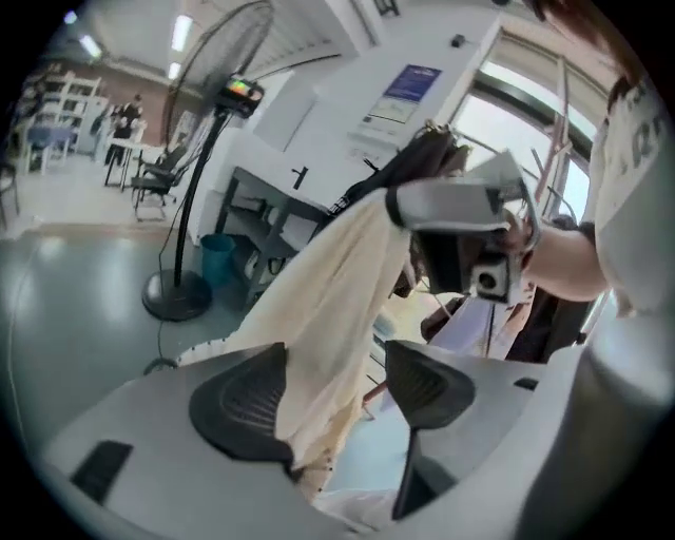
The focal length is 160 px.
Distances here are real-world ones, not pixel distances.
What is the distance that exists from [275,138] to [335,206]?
3.498 feet

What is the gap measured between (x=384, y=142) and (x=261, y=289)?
1.216 meters

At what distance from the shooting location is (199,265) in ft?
3.235

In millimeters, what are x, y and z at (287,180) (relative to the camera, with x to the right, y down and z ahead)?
(-343, -632, 1045)

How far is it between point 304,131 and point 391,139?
84.6 centimetres

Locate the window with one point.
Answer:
[527, 127]

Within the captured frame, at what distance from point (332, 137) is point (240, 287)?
1.342m

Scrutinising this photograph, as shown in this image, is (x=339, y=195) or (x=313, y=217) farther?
(x=339, y=195)

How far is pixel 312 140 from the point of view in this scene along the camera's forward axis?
44.25 inches

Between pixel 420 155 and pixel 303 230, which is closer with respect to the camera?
pixel 420 155

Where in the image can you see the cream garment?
[328,305]

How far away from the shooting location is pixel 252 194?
1.259 meters

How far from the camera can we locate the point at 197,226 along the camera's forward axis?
3.452 ft

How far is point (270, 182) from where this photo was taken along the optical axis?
2.427ft

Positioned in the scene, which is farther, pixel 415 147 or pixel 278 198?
pixel 278 198

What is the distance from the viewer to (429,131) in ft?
1.618

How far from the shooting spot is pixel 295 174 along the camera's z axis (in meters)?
1.041

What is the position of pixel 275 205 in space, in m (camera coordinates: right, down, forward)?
(-0.291, -0.311, 0.730)

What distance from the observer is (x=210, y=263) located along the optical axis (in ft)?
2.707
